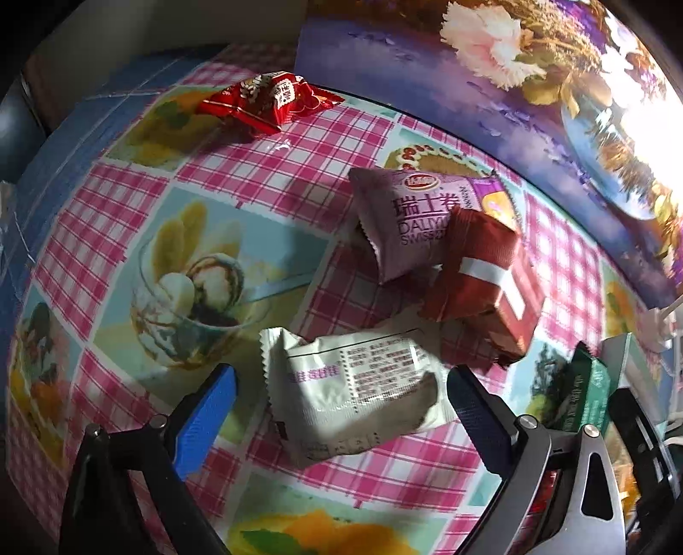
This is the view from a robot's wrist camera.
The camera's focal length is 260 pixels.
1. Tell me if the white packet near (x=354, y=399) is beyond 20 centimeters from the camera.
No
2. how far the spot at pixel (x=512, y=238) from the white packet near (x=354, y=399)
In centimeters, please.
9.6 centimeters
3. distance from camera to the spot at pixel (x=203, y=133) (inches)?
6.1 inches
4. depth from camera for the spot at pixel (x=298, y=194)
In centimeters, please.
14.6 centimeters
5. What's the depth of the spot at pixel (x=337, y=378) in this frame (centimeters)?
10.2 centimeters
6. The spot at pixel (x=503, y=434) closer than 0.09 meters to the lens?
Yes
